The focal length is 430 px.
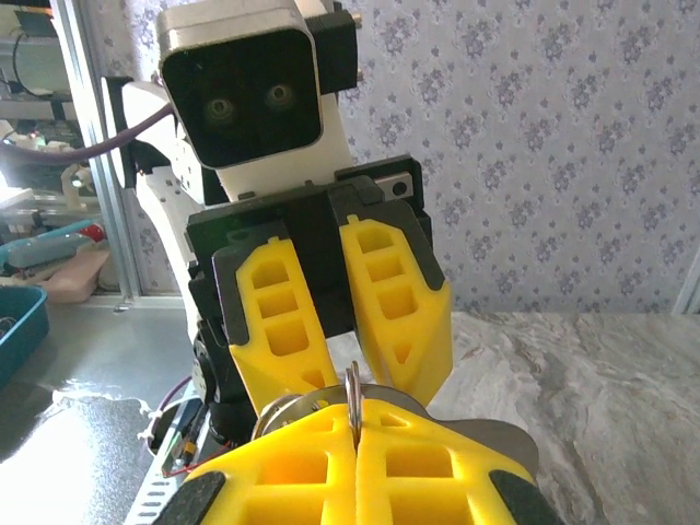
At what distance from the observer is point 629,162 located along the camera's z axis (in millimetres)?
685

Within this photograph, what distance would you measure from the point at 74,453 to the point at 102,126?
44.0 centimetres

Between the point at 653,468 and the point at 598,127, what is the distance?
48.3 cm

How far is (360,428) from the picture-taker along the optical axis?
0.078 m

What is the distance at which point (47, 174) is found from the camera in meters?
1.074

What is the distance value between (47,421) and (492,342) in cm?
59.5

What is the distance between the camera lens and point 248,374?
116 millimetres

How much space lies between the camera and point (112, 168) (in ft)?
2.145

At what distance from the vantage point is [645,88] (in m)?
0.637

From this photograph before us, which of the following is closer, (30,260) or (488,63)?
(488,63)

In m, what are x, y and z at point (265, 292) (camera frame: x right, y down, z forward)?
(-0.026, 0.009, 0.128)

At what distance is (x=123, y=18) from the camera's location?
22.86 inches

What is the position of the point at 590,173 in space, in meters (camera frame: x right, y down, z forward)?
(0.389, -0.146, 0.692)

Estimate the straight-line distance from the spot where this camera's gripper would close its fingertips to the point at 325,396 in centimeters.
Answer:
1.4

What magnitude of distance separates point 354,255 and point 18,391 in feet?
1.960

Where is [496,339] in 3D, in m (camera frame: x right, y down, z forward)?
(0.224, 0.119, 0.662)

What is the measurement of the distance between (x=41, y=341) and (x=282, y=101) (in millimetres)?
665

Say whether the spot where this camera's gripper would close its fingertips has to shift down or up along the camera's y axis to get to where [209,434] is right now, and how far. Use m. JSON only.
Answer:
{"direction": "down", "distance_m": 0.159}

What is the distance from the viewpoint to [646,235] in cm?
74.2

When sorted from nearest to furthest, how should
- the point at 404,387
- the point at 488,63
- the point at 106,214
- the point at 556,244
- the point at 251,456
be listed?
the point at 251,456
the point at 404,387
the point at 488,63
the point at 106,214
the point at 556,244

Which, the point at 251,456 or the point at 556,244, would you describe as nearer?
the point at 251,456

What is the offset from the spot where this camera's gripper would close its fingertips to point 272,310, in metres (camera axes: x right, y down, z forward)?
(-0.025, -0.021, 0.035)

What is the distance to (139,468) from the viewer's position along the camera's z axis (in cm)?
44.4

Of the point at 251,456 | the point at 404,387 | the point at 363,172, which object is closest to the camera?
the point at 251,456

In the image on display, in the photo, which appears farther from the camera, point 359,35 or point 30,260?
point 30,260

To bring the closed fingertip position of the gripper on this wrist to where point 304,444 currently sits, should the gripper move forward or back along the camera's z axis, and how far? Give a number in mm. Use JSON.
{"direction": "back", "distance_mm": 21}

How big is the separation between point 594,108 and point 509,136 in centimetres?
13.3
